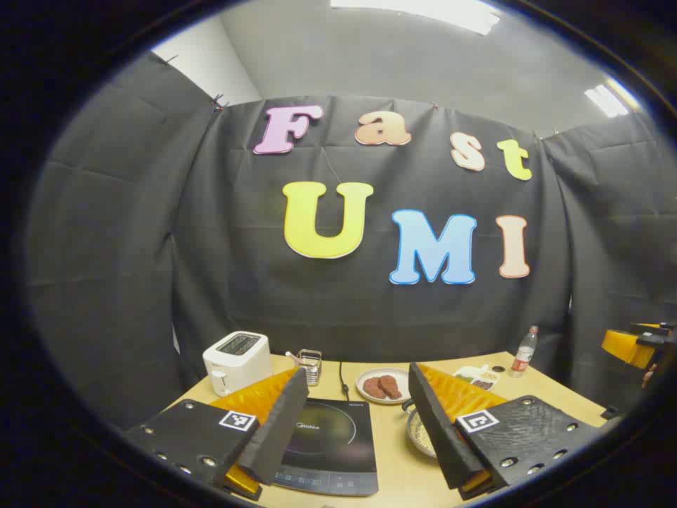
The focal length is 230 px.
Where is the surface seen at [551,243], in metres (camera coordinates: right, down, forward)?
(1.119, -0.078, 0.796)

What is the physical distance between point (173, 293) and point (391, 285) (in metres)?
0.992

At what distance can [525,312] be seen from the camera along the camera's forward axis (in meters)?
0.799

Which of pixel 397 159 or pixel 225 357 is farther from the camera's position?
pixel 397 159

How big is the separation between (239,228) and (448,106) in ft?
4.372

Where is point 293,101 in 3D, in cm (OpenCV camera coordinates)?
(-26.4, -92.1, 93.3)

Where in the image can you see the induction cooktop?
[331, 444]

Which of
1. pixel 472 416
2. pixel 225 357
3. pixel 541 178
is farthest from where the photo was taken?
pixel 541 178

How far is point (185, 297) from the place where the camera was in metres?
0.845

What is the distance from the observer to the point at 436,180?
2.822ft

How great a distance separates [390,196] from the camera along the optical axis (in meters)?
0.867

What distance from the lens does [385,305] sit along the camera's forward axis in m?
0.849

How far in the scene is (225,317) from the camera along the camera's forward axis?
0.862 metres

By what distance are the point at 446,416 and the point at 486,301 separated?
3.213 feet

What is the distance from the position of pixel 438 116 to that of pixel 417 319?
114.2 cm

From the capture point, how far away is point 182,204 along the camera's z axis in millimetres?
892

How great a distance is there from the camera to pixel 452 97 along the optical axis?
3.024 feet
